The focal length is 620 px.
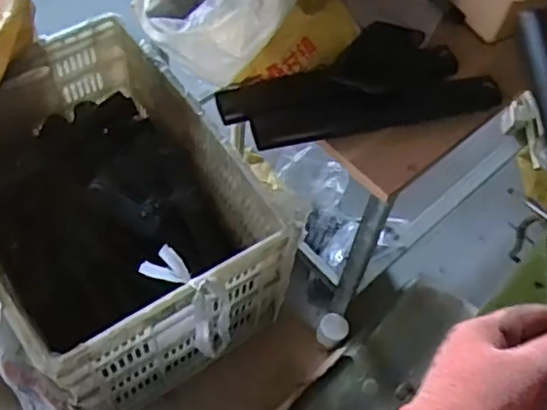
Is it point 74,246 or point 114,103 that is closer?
point 74,246

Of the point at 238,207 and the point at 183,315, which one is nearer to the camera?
the point at 183,315

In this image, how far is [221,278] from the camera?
106.5 cm

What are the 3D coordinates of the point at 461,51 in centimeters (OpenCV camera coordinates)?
(25.6, -20.9, 84.9)

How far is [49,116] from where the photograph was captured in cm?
141.9

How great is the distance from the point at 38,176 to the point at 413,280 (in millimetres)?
922

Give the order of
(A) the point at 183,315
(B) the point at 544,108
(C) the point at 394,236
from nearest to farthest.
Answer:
(B) the point at 544,108 → (A) the point at 183,315 → (C) the point at 394,236

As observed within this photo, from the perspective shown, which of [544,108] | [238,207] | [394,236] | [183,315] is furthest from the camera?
[394,236]

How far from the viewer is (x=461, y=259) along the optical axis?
1.554 metres

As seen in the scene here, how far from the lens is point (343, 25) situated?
2.700ft

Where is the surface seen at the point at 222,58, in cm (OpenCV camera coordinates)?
(-5.7, -16.6, 71.0)

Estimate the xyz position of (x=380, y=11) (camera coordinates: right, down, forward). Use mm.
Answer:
(154, -279, 898)

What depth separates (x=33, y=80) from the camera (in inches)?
53.15

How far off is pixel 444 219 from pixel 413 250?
0.361 ft

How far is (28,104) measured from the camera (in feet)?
4.483

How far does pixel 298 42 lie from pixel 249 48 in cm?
8.9

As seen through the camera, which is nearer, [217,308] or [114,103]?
[217,308]

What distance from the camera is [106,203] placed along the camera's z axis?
1310 millimetres

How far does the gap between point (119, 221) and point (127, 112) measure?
32.1 centimetres

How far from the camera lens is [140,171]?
1307 millimetres

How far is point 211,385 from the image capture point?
1.343 m

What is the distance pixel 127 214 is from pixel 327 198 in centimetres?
47.1

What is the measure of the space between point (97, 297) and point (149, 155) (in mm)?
336
